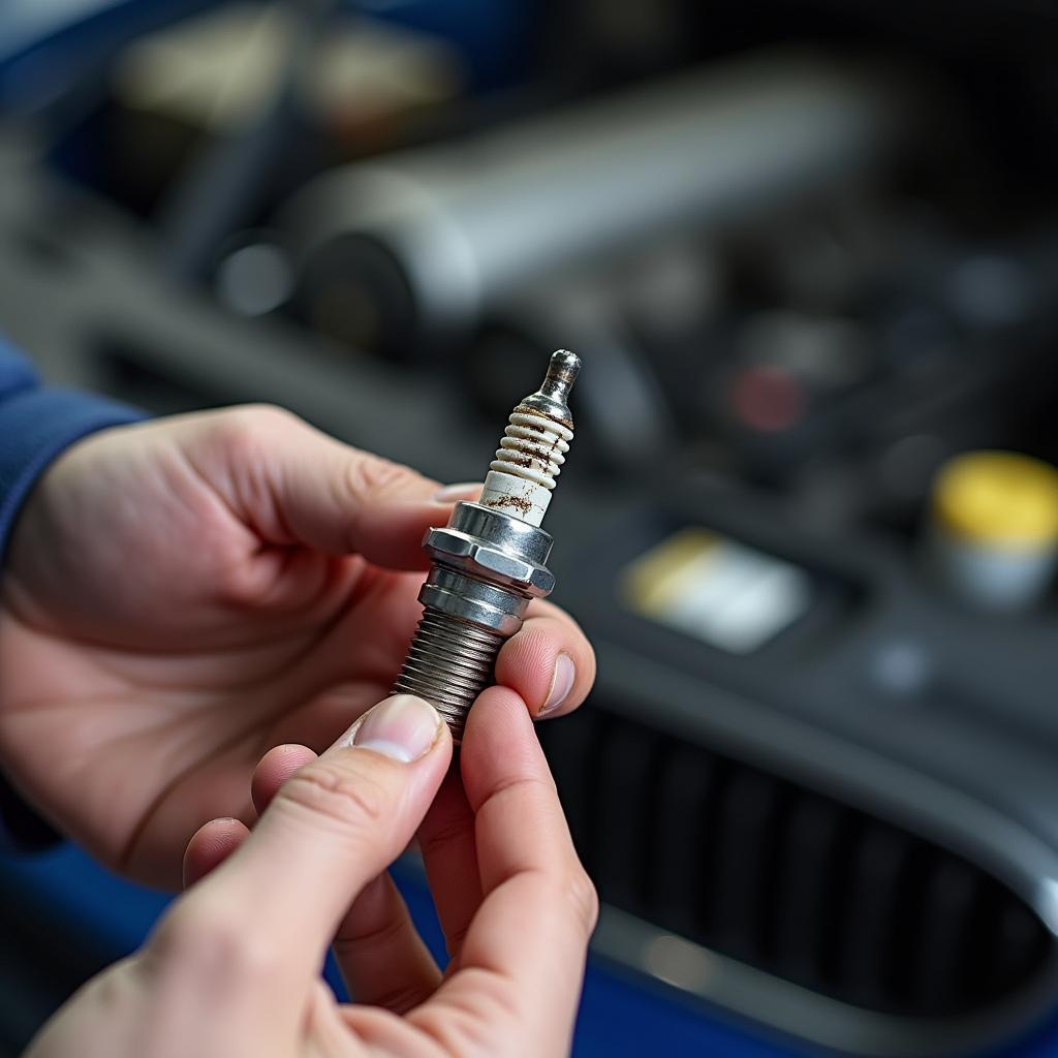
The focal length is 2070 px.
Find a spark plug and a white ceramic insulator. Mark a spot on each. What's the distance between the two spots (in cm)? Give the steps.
Spark plug: pixel (492, 556), depth ≈ 33.0 cm
White ceramic insulator: pixel (533, 448), depth ≈ 33.4 cm
Offset in the image plane ≈ 1.8 cm
Depth offset = 33.4 - 33.0 = 0.4 cm
Straight-line distance = sqrt(offset in the image plane^2 + depth offset^2) = sqrt(1.8^2 + 0.4^2) = 1.8 cm
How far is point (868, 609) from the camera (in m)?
0.47
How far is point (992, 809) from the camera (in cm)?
41.1
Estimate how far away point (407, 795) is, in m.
0.33
